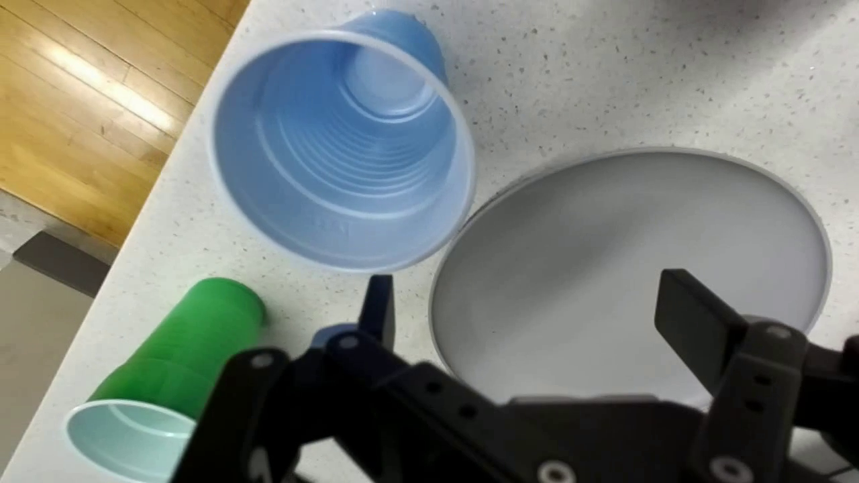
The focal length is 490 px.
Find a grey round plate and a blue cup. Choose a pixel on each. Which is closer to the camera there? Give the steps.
Grey round plate: at (559, 255), depth ≈ 32.9 cm
Blue cup: at (341, 145), depth ≈ 24.6 cm
Compare the depths: 24.6 < 32.9
Closer: blue cup
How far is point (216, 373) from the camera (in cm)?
29.8
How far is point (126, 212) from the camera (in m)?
1.407
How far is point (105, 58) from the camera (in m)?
1.145
